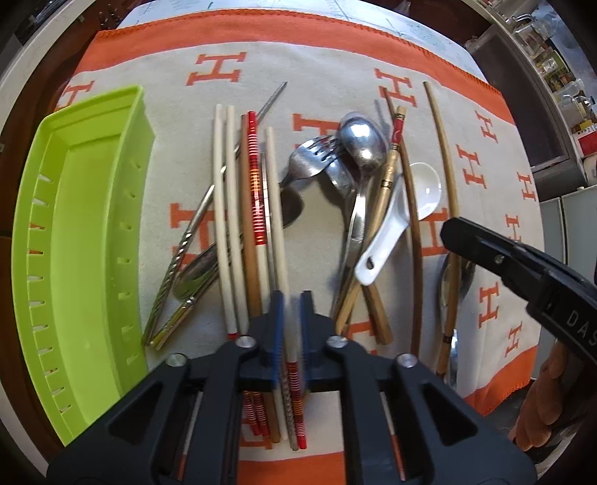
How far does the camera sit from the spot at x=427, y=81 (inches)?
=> The estimated depth of the spot at x=427, y=81 from the camera is 7.5 in.
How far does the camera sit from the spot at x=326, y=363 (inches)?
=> The estimated depth of the spot at x=326, y=363 from the camera is 2.8 in.
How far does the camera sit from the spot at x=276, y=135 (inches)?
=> The estimated depth of the spot at x=276, y=135 from the camera is 5.9 in.
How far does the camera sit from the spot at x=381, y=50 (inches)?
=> The estimated depth of the spot at x=381, y=50 from the camera is 7.3 in.
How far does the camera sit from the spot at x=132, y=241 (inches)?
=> The estimated depth of the spot at x=132, y=241 from the camera is 4.6 in.
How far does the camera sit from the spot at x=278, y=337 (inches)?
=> The estimated depth of the spot at x=278, y=337 from the camera is 3.2 in.
